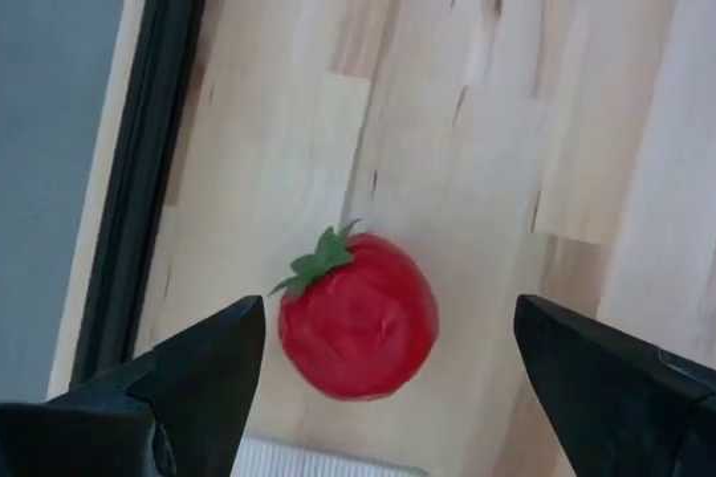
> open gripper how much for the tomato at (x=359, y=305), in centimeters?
Somewhere near 6.4 centimeters.
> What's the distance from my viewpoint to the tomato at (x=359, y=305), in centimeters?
Looks like 15.7 centimeters.
